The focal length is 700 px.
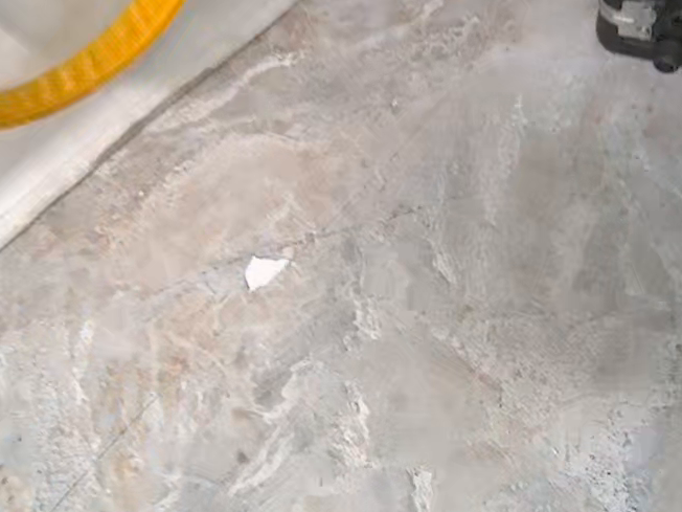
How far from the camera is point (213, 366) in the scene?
1.076 feet

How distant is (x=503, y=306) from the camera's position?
0.30m

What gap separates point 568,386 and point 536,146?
107mm

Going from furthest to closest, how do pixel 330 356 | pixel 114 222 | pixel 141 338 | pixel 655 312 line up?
pixel 114 222, pixel 141 338, pixel 330 356, pixel 655 312

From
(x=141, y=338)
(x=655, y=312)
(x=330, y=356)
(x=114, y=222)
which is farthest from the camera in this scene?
(x=114, y=222)

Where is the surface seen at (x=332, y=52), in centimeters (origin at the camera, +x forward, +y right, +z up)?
(37.3, -0.2, 9.8)

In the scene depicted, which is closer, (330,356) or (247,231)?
(330,356)

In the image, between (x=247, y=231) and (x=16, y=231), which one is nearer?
(x=247, y=231)

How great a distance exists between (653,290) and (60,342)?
0.28m

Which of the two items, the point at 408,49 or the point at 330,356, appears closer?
the point at 330,356

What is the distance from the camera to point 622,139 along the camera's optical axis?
316 millimetres

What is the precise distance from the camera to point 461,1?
365 millimetres

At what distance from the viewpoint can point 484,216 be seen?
0.32 meters

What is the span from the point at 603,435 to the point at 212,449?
16.6 centimetres

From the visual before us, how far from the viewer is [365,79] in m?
0.36

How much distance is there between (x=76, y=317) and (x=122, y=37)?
12.7 centimetres

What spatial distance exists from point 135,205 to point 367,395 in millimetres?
153

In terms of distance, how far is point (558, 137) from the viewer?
1.065 feet

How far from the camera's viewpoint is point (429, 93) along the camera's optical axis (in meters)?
0.35

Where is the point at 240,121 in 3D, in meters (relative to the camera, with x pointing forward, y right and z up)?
(0.372, -0.049, 0.064)

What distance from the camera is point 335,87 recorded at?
366 mm

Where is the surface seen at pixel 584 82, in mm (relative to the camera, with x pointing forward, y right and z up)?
(331, 118, 77)

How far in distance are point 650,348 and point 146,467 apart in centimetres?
22.2
